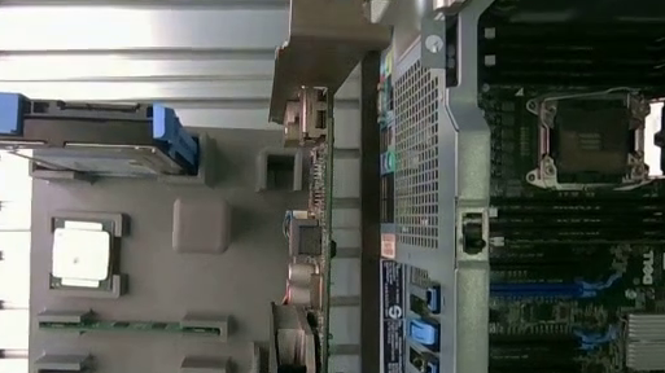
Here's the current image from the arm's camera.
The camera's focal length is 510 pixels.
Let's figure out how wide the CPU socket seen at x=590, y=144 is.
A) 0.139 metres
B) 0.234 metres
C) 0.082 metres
C) 0.082 metres
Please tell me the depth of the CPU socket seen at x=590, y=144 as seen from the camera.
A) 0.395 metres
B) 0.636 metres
A) 0.395 metres
